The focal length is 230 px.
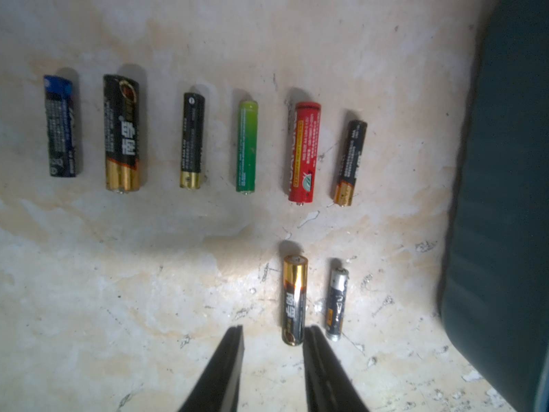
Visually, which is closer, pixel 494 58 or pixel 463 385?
pixel 494 58

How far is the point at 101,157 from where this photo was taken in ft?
0.39

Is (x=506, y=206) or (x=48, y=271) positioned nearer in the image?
(x=506, y=206)

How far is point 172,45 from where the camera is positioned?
4.48 inches

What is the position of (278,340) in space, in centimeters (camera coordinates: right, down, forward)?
(0.3, 8.1, 14.8)

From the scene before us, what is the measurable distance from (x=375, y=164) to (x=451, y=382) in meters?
0.17

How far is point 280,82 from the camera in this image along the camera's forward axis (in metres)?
0.12

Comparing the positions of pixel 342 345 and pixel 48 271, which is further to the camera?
pixel 342 345

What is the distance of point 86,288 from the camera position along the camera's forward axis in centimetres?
13.0

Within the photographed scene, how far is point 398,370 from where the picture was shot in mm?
162

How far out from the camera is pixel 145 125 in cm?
11.9

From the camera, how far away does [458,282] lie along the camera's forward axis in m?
0.13

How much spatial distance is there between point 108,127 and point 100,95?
0.073 ft

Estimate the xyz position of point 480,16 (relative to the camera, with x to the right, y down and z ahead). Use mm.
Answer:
(114, -98, 125)

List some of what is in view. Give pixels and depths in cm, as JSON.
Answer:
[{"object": "table", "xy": [101, 285], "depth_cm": 13.0}]

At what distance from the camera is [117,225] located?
126mm

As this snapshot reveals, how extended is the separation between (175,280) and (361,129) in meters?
0.13

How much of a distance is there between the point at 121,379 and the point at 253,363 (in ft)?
0.26
